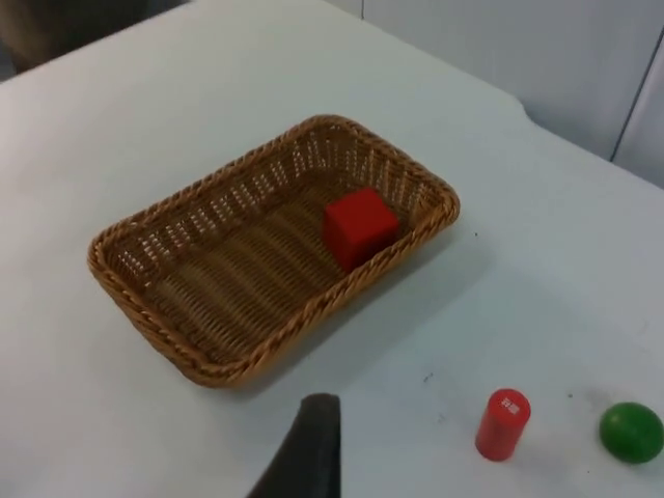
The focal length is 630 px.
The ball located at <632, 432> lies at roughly 0.45m from the camera.
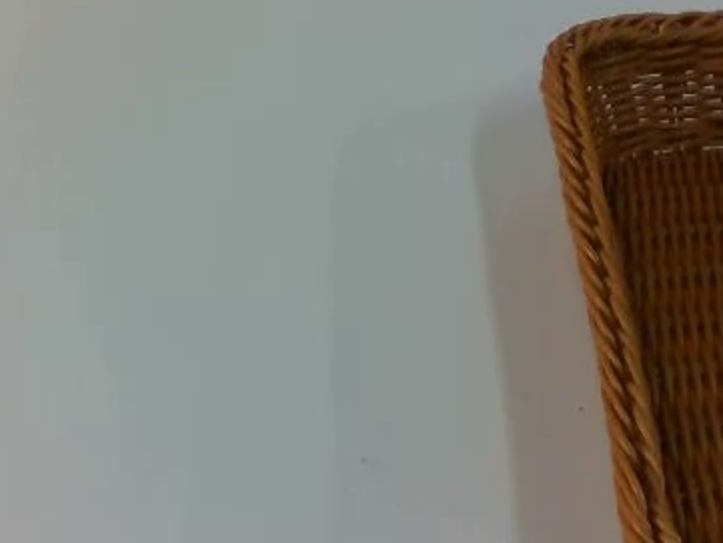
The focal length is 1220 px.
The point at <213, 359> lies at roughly 0.50m from the camera.
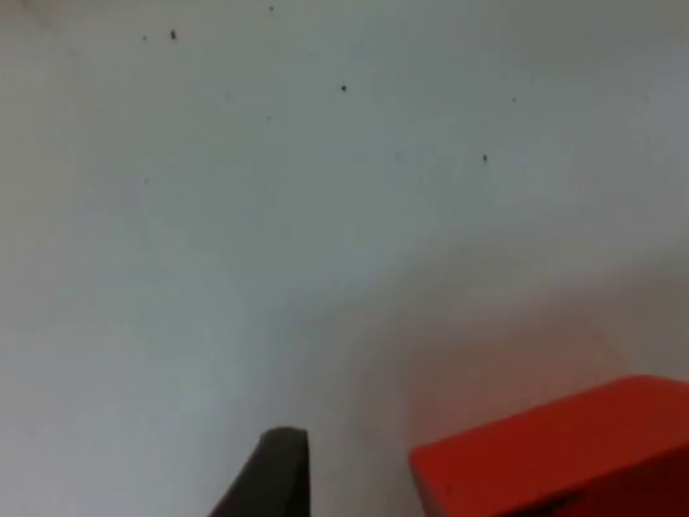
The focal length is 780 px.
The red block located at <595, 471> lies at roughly 0.11m from the camera.
